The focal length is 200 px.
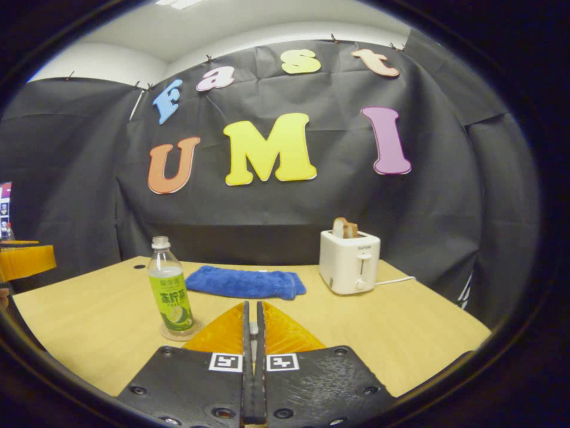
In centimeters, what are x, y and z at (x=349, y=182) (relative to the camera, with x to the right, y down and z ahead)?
(21.1, -11.7, 60.7)

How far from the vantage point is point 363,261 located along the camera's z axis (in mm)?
423

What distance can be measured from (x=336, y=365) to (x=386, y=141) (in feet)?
2.163

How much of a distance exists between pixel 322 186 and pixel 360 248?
28.8 cm

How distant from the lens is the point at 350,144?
1.940 ft

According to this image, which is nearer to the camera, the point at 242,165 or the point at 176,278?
the point at 176,278

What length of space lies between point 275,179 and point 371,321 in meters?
0.560

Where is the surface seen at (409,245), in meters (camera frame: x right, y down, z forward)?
(0.447, 0.108, 0.578)

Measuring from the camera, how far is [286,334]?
3.38 inches

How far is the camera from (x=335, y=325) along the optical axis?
319mm

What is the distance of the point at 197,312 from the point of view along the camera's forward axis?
1.156 ft

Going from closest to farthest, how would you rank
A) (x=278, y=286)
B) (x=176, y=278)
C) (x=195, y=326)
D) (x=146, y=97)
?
(x=176, y=278) < (x=195, y=326) < (x=278, y=286) < (x=146, y=97)

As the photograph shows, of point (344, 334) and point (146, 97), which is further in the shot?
point (146, 97)

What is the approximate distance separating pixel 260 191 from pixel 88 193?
864 mm

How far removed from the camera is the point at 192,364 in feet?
0.159

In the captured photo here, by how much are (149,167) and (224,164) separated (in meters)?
0.442

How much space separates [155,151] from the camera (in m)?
0.774

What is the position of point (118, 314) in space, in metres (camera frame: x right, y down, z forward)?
(-0.373, 0.258, 0.265)

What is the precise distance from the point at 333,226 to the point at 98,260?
1.110 meters

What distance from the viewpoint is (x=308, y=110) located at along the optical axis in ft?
2.066

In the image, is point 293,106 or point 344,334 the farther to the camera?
point 293,106

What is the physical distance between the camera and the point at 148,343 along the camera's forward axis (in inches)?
8.00

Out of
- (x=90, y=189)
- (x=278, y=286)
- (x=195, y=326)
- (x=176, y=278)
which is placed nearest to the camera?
(x=176, y=278)
